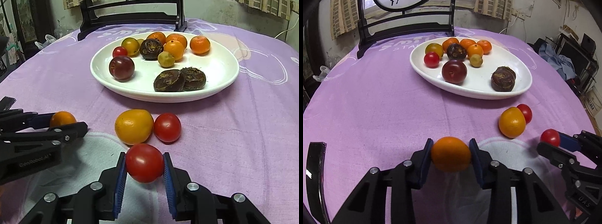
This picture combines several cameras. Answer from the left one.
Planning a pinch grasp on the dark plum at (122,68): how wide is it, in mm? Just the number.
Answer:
38
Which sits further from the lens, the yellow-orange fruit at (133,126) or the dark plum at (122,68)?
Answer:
dark plum
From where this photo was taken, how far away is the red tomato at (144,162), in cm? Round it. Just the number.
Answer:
10
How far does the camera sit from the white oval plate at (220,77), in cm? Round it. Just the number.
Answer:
23
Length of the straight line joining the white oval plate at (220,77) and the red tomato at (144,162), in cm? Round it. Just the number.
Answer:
20
